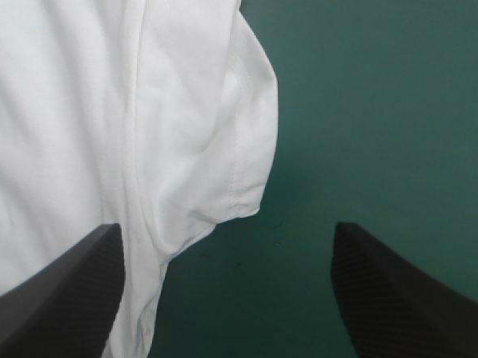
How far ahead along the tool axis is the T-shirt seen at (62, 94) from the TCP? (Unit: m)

approximately 0.110 meters

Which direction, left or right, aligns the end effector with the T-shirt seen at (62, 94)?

left

